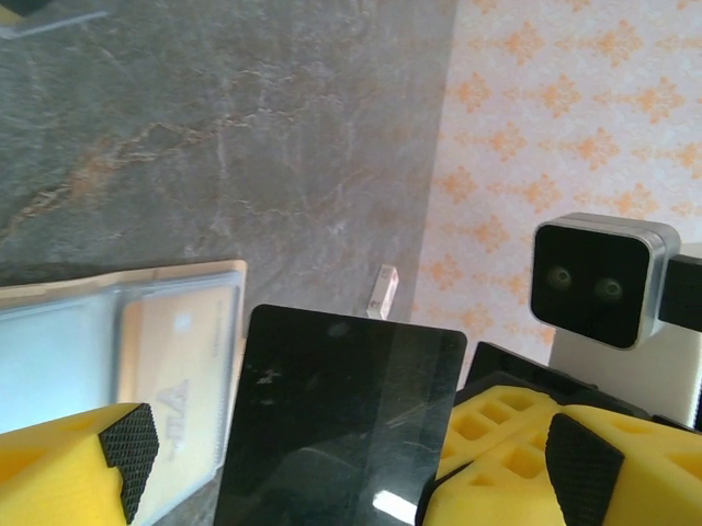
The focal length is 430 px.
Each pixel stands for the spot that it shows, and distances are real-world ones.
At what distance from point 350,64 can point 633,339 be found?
23.5 centimetres

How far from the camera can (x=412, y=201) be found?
21.35 inches

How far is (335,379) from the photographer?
0.346 feet

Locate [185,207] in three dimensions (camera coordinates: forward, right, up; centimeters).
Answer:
(16.7, -6.2, 2.2)

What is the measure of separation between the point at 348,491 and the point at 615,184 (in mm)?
622

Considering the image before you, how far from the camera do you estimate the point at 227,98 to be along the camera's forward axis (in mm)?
178

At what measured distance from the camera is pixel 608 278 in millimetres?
145

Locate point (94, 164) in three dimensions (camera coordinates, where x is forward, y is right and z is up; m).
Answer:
(0.127, -0.075, 0.029)

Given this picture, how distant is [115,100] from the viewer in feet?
0.427

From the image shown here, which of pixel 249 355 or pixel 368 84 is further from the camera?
pixel 368 84

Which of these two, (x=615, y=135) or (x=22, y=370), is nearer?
(x=22, y=370)

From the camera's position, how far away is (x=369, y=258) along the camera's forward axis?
409mm

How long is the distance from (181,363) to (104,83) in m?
0.099

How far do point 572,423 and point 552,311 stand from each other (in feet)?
0.280

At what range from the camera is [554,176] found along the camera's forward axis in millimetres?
607

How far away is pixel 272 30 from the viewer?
7.82 inches

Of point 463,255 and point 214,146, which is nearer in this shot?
point 214,146

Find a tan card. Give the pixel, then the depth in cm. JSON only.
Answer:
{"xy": [177, 363], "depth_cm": 16.3}
